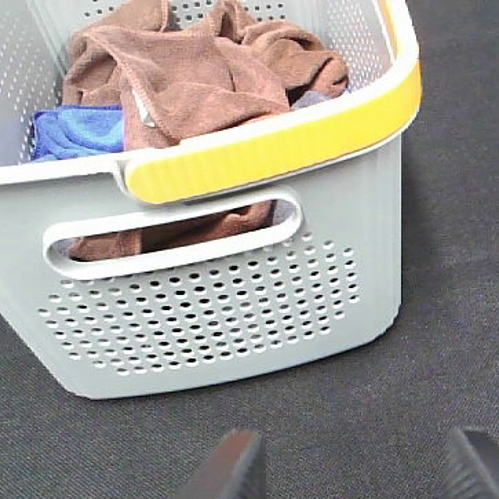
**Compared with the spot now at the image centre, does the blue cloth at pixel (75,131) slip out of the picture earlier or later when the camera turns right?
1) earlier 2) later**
1

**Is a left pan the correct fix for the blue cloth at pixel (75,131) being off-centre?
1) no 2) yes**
2

